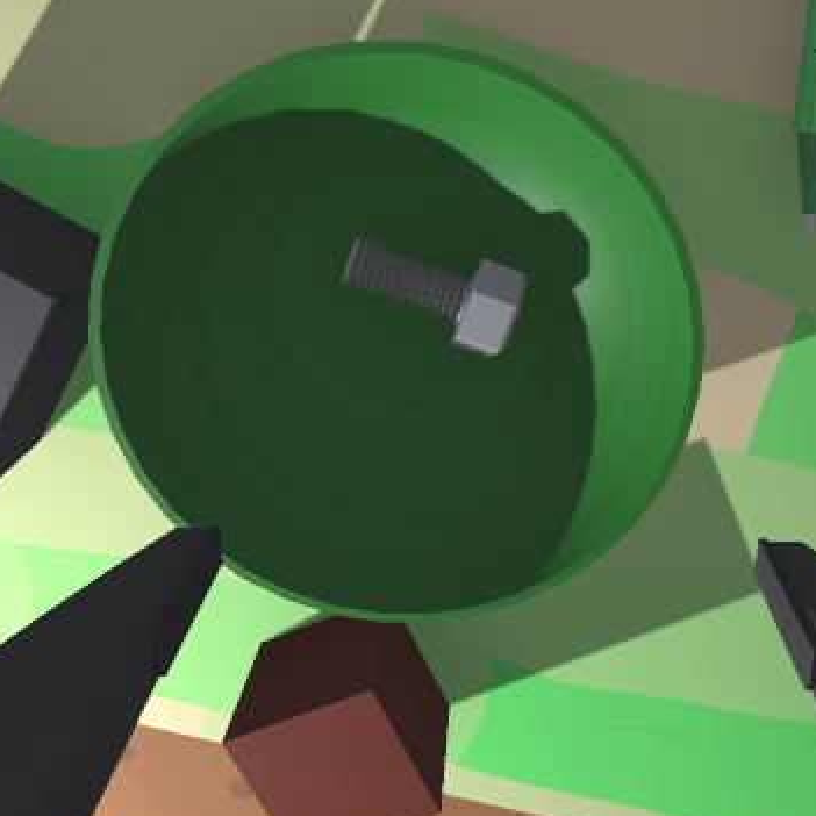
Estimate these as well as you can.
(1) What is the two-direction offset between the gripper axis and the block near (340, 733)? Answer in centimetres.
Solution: The move is 5 centimetres to the left and 15 centimetres down.
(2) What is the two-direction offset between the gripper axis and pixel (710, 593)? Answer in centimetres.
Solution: The move is 8 centimetres to the right and 13 centimetres down.
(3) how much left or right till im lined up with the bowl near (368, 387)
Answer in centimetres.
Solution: 4 centimetres to the left.
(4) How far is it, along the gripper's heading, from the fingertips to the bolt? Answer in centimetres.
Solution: Still 16 centimetres.
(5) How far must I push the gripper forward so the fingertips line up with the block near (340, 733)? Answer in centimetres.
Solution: Roughly 14 centimetres.
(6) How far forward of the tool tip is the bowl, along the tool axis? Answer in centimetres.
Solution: Looks like 18 centimetres.
